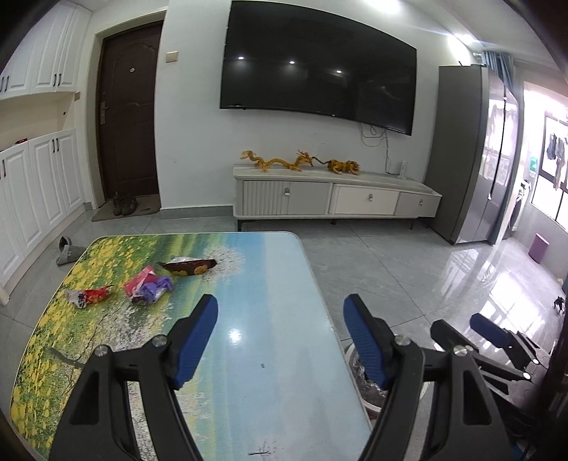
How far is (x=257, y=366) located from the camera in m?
0.255

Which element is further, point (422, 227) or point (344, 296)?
point (422, 227)

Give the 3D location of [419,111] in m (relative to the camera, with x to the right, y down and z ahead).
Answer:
(1.295, -1.196, 1.468)

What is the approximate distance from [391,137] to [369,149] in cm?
26.0

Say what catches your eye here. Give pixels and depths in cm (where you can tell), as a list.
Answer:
- TV cabinet (333, 199): 146.1 cm
- printed table (255, 319): 32.6 cm
- red wrapper (88, 296)
- brown snack bag (190, 267): 38.8 cm
- fridge (468, 160)

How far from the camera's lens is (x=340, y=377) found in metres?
0.243

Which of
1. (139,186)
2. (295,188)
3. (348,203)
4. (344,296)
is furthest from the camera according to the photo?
(139,186)

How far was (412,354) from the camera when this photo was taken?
0.061 m

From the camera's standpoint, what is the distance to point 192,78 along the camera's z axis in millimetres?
1093

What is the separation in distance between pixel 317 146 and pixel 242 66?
810 mm

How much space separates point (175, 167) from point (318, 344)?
5.099 ft

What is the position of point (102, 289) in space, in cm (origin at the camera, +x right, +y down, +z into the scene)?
(-32.8, 9.3, 29.3)

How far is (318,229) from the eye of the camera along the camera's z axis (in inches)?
62.34

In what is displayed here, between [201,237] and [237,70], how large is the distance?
121.8cm

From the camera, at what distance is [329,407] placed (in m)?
0.205

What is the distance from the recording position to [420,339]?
774mm

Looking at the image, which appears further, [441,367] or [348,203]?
[348,203]

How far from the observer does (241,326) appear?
1.023 ft
